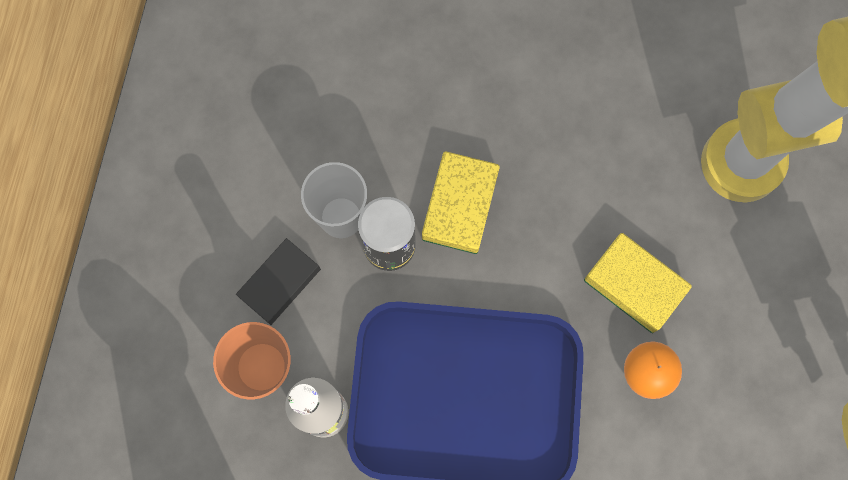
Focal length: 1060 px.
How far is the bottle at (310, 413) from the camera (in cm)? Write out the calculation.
Real size ≈ 5.6 cm
Endpoints: (297, 427), (335, 390)
Size in the image = √((335 − 297)² + (427 − 390)²) = 53 px
Depth = focal length × real size ÷ size in the image = 1060 × 5.6 ÷ 53 = 112.0 cm
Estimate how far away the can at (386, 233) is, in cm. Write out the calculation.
Real size ≈ 6.2 cm
Endpoints: (360, 235), (414, 232)
Size in the image = √((414 − 360)² + (235 − 232)²) = 54 px
Depth = focal length × real size ÷ size in the image = 1060 × 6.2 ÷ 54 = 121.7 cm
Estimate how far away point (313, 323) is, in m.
1.325
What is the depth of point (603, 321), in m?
1.326
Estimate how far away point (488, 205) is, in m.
1.325
